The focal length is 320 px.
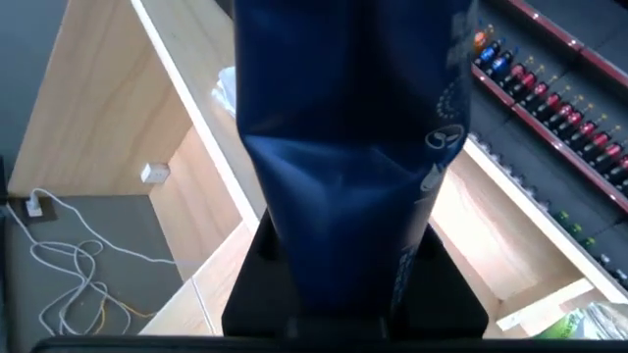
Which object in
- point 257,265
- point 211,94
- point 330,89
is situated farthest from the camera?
point 211,94

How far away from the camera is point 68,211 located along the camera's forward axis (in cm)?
121.3

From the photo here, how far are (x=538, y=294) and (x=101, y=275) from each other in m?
1.286

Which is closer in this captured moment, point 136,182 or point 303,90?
point 303,90

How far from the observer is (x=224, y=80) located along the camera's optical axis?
17.17 inches

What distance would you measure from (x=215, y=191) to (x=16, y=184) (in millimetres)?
649

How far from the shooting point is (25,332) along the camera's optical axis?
0.925m

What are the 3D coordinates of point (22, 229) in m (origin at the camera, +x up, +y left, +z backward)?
(-0.184, 0.988, -1.092)

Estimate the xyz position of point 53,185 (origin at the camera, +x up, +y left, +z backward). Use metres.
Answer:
(-0.035, 0.938, -1.160)

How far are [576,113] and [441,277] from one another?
1.951 m

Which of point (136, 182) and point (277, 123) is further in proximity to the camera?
point (136, 182)

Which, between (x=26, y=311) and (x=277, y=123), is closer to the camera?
(x=277, y=123)

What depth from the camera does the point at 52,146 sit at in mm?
1041

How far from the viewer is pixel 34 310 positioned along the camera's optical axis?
0.969 metres

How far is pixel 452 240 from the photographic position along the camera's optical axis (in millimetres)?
684

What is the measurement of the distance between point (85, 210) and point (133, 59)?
66.8 centimetres

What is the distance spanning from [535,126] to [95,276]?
2057mm

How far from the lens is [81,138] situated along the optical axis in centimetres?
107.4

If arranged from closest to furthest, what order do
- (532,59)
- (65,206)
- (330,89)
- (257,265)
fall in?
(330,89) < (257,265) < (65,206) < (532,59)

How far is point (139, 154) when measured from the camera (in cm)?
125.6

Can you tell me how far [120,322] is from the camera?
3.501ft

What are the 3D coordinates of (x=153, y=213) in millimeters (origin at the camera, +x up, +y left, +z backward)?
(-166, 706, -1427)

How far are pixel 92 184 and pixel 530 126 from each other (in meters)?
2.047
